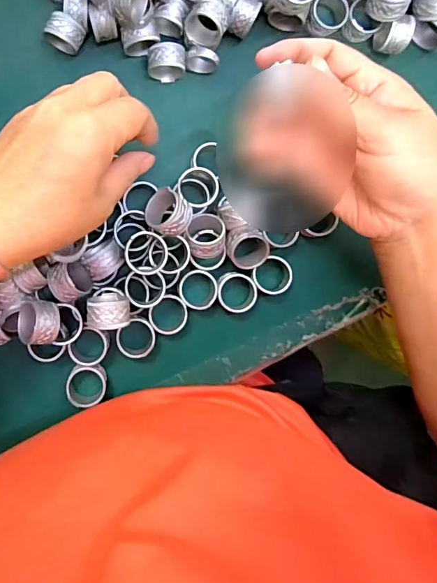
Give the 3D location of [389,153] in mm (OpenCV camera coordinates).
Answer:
(81, -70, 227)

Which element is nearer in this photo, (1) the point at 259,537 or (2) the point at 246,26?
(1) the point at 259,537

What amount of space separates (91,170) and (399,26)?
0.257 meters

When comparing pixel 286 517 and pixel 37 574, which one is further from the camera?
pixel 286 517

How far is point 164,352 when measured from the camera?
13.28 inches

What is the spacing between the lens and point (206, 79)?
1.044 ft

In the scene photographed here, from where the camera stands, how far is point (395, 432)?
1.337ft

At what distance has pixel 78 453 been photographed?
25.4 centimetres

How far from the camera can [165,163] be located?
0.321 metres

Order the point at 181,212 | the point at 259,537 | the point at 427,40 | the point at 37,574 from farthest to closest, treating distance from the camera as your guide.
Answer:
the point at 427,40 → the point at 181,212 → the point at 259,537 → the point at 37,574

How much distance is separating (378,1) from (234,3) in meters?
0.099

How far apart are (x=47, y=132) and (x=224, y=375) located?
0.728 feet

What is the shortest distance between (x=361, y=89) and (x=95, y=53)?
0.617 ft

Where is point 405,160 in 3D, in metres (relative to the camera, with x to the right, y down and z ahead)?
(0.089, -0.066, 0.229)

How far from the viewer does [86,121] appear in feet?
0.637

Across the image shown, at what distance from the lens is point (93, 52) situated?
0.297m

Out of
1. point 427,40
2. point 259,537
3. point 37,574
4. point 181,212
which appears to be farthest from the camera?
point 427,40

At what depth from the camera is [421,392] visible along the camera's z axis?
0.324 meters

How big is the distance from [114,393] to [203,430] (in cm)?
8.5

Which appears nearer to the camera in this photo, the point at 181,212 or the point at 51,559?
the point at 51,559

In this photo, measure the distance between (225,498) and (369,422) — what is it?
8.61 inches

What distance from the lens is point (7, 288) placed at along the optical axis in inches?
10.64

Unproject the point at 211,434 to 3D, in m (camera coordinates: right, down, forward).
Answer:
(-0.007, 0.077, 0.271)
